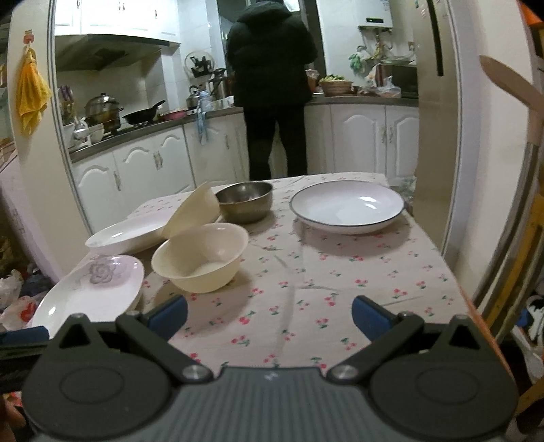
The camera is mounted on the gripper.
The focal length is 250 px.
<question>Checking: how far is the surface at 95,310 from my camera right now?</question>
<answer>Estimated at 0.23 m.</answer>
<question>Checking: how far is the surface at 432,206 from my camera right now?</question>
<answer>Estimated at 1.01 m.</answer>
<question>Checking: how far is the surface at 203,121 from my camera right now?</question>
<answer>Estimated at 1.74 m.</answer>
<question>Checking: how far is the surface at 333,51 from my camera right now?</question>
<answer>Estimated at 1.91 m.</answer>
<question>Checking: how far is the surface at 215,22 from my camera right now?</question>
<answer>Estimated at 1.70 m.</answer>
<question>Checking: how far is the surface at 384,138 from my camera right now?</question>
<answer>Estimated at 1.58 m.</answer>
